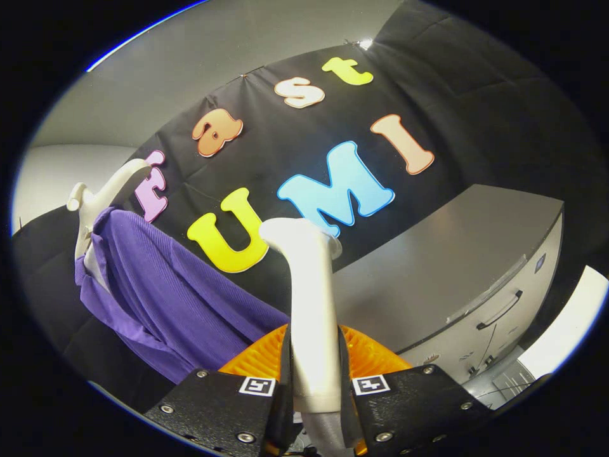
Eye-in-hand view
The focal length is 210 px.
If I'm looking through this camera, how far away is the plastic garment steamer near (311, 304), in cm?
approx. 11.9 cm
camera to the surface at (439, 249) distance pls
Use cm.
approx. 36.2 cm
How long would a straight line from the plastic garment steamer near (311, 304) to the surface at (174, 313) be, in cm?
approx. 25.0 cm
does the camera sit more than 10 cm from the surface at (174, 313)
yep
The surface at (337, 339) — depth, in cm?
approx. 10.6 cm
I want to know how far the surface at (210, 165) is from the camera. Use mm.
approx. 751 mm
